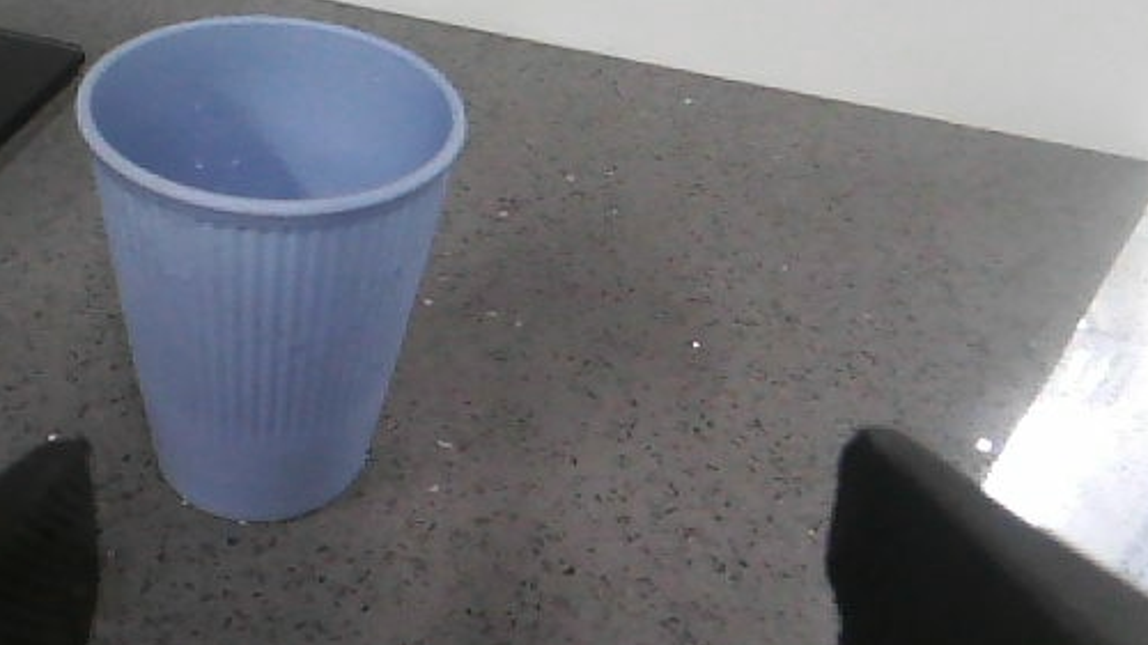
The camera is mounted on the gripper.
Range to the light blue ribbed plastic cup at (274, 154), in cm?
27.7cm
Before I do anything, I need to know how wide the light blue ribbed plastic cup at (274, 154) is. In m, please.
0.067m
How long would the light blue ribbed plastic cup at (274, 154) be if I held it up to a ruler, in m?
0.118m
